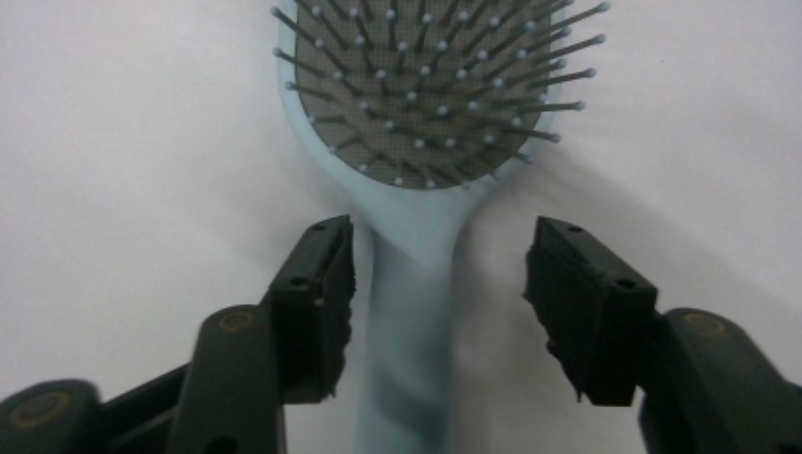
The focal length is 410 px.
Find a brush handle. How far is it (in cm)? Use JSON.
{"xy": [405, 411], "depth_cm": 9.6}
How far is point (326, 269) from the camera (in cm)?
7.5
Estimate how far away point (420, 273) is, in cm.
9.4
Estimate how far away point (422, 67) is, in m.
0.09
